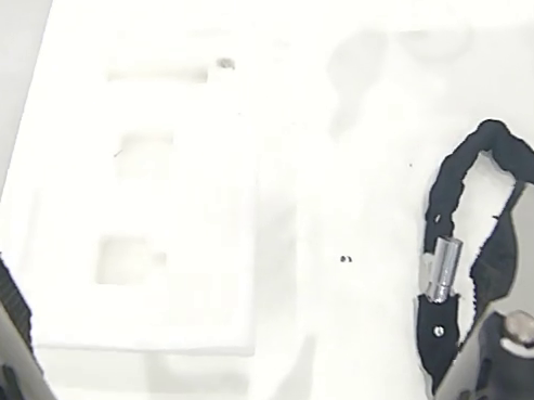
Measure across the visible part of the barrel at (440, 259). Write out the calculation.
Physical size ≈ 4.8 cm
Endpoints: (431, 301), (445, 237)
Size in the image = sqrt((445 - 431)^2 + (301 - 237)^2) = 66 px
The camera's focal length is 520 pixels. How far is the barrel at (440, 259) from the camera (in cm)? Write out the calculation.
Distance = focal length * physical size / size in the image = 520 * 4.8 / 66 = 37.8 cm
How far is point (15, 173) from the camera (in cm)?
42.7
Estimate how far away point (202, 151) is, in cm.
43.7
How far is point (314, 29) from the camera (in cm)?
52.7
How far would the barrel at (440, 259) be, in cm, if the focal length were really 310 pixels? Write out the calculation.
Distance = focal length * physical size / size in the image = 310 * 4.8 / 66 = 22.5 cm
